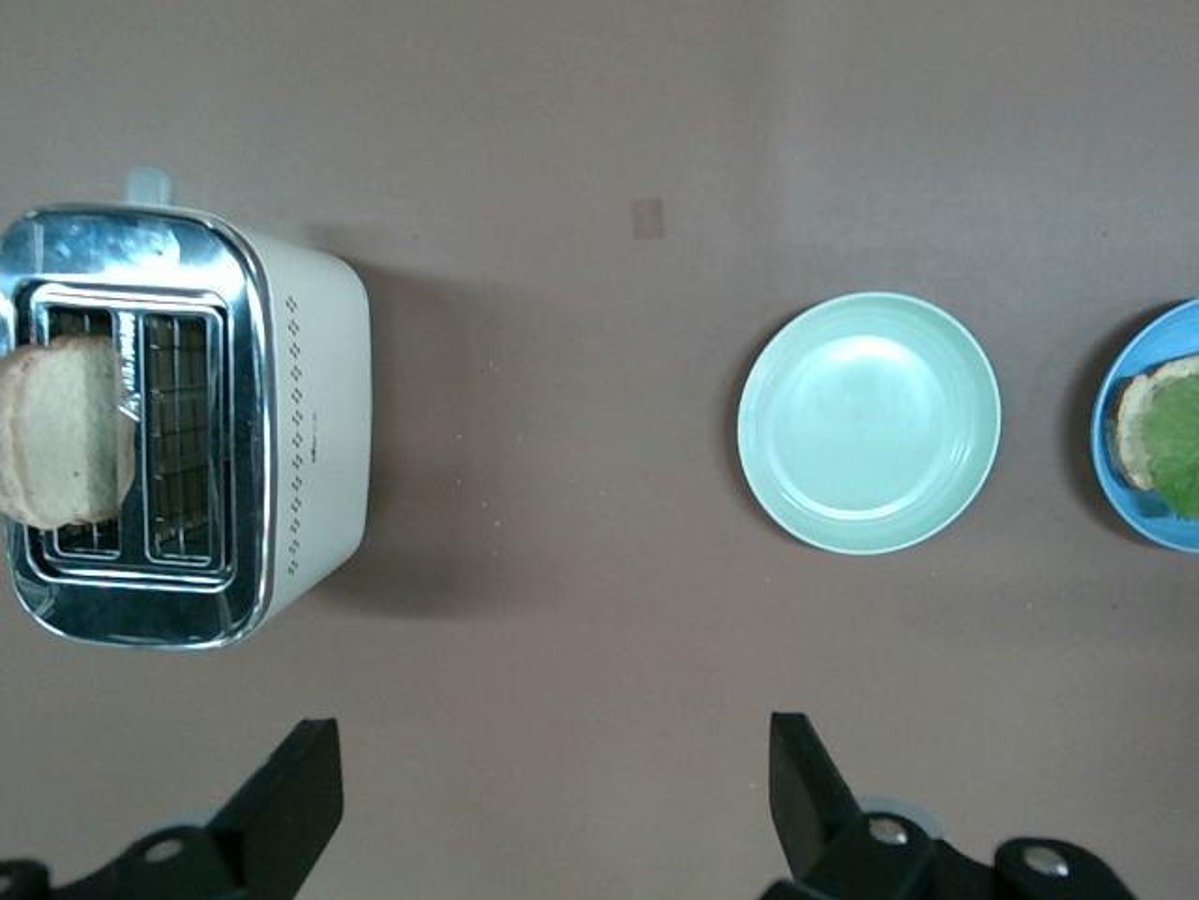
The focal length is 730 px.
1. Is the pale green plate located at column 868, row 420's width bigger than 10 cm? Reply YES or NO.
YES.
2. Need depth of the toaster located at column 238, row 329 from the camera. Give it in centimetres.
38.6 cm.
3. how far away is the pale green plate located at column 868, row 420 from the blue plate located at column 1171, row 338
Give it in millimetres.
235 mm.
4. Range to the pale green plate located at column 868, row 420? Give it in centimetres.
56.3 cm.
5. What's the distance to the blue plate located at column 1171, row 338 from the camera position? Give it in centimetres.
54.7 cm.
